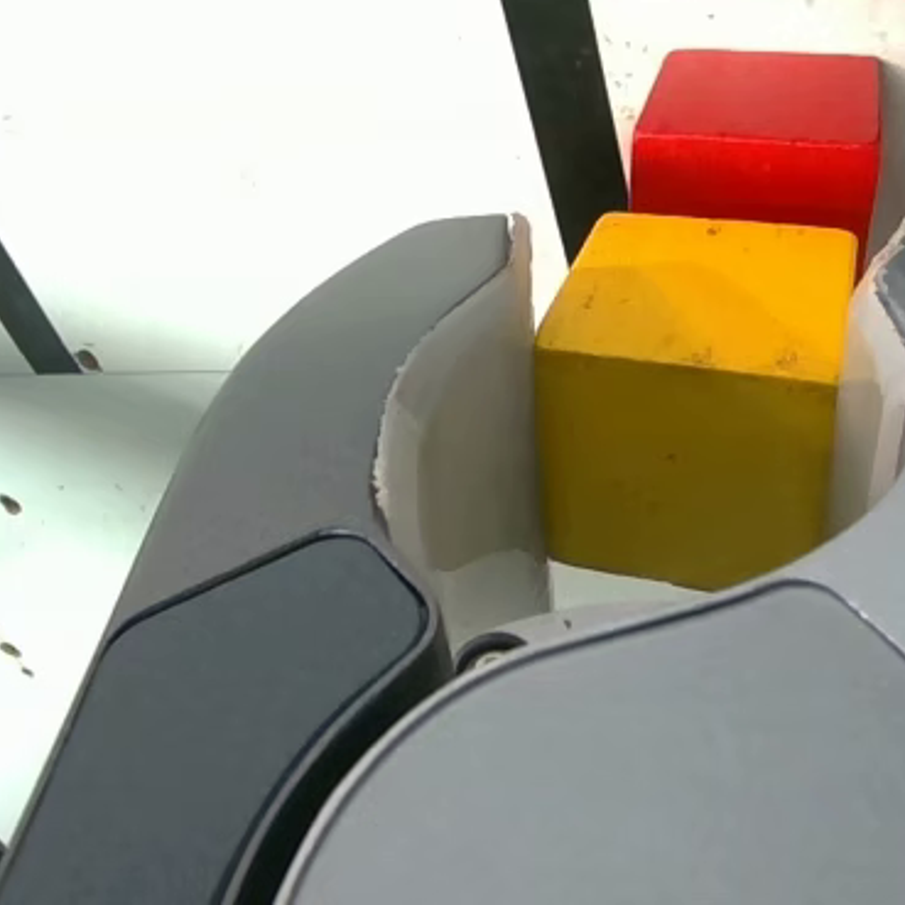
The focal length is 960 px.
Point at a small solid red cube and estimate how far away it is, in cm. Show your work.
Position in the image: (749, 133)
Edges: (638, 123), (877, 165)
Size in the image = sqrt((877 - 638)^2 + (165 - 123)^2) = 243 px
Actual size ≈ 3.9 cm
Distance from the camera = focal length * actual size / size in the image = 960 * 3.9 / 243 = 15.4 cm
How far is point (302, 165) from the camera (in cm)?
23.1
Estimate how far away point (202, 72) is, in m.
0.224
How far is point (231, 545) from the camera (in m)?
0.074
